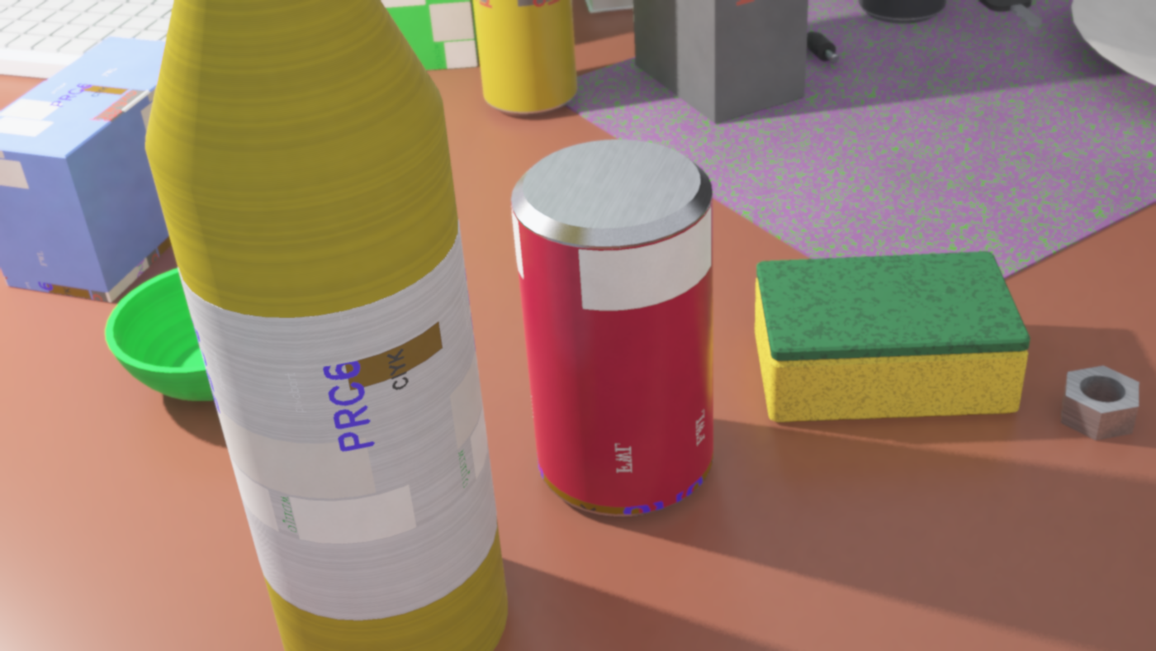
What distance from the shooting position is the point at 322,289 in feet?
1.09

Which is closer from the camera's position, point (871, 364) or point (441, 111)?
point (441, 111)

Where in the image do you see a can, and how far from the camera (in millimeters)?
[618, 323], 431 millimeters

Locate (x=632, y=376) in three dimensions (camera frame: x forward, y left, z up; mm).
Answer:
(444, -18, -17)

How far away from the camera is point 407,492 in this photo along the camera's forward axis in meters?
0.38

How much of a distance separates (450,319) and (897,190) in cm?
35.7

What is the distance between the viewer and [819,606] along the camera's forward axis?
446 millimetres

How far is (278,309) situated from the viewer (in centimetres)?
33.5

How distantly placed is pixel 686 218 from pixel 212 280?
15.3 cm

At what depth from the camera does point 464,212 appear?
66.9 centimetres

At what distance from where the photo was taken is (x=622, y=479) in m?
0.47

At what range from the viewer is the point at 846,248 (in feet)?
2.03

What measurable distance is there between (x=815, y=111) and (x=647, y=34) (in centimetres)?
10.7

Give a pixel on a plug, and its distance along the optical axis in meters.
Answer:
[821, 47], 0.776 meters

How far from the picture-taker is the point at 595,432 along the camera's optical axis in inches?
18.10

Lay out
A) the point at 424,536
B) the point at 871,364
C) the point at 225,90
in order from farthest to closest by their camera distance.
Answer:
the point at 871,364 → the point at 424,536 → the point at 225,90

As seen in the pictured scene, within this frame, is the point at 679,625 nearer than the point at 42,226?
Yes

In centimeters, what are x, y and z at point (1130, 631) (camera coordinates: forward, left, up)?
(43.0, -17.7, -9.8)

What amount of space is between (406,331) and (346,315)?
0.02m
